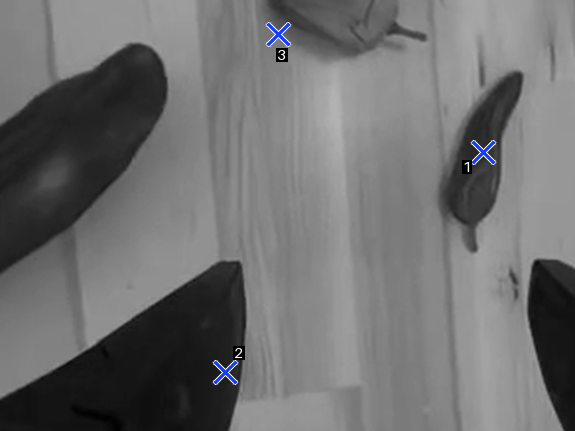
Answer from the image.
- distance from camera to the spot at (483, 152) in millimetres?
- 208 mm
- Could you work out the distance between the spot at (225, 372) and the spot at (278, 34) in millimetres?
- 136 mm
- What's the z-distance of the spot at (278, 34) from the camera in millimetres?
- 203 mm
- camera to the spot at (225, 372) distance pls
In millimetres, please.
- 94 mm
